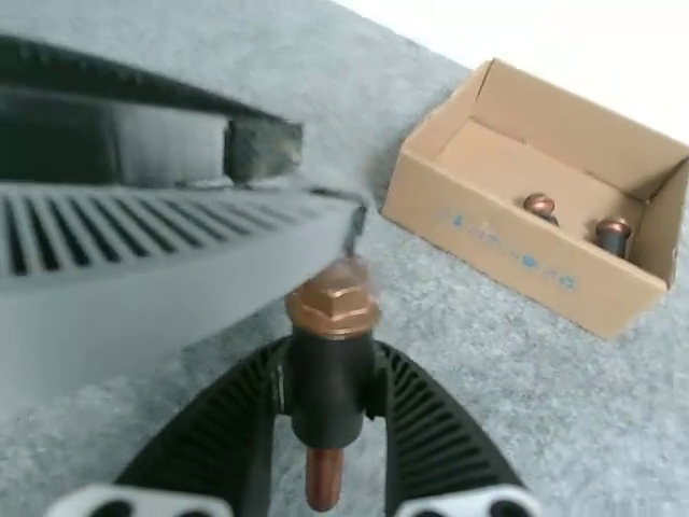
camera depth of the spot at (571, 204): 34.1 cm.
point-to-point distance the black sleeve located at (326, 399)–the copper bolt located at (331, 302): 2.5 cm.
estimated 3D distance, the spot at (58, 135) to the spot at (228, 387): 5.9 cm.
